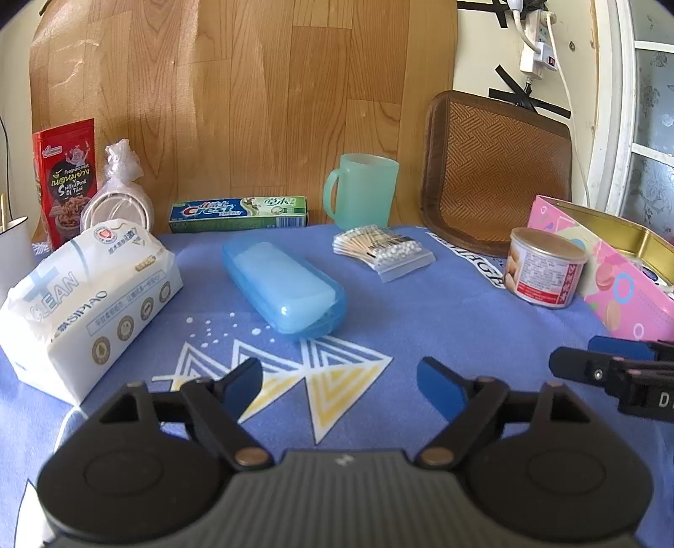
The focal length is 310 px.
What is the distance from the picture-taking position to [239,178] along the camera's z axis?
0.453 meters

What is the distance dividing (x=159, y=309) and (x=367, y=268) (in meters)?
0.198

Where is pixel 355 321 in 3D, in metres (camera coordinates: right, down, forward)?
(0.008, 0.025, 0.231)

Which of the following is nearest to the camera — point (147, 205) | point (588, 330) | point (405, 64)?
point (588, 330)

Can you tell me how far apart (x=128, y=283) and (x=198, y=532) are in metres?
0.197

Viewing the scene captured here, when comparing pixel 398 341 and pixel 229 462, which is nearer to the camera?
pixel 229 462

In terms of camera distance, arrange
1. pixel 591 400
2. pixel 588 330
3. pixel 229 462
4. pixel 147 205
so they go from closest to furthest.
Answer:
pixel 229 462 < pixel 591 400 < pixel 588 330 < pixel 147 205

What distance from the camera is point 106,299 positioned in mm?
159

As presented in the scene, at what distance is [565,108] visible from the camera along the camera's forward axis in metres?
0.466

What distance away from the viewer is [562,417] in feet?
0.236

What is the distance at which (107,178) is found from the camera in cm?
29.0

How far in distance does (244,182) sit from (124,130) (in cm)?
23.6

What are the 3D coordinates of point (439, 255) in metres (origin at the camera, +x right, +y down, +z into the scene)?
(0.111, -0.038, 0.352)

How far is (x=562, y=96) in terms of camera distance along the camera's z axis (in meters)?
0.451

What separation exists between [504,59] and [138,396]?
666 mm

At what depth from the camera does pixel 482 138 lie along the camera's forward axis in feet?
1.478

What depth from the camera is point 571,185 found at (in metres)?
0.557

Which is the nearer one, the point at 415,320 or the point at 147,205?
the point at 415,320

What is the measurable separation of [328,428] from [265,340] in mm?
82

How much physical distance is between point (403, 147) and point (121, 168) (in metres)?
0.423

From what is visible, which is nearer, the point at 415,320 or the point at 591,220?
the point at 415,320

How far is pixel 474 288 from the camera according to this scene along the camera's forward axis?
0.280 metres

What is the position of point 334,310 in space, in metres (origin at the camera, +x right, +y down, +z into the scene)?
(-0.006, 0.014, 0.202)
